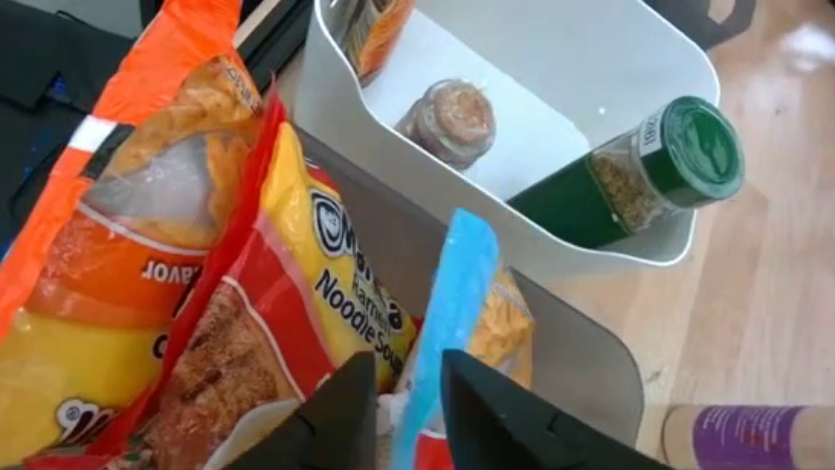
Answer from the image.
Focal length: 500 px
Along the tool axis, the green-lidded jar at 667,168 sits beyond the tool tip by 9.5 centimeters.
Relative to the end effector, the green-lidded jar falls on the right.
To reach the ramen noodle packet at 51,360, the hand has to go left.
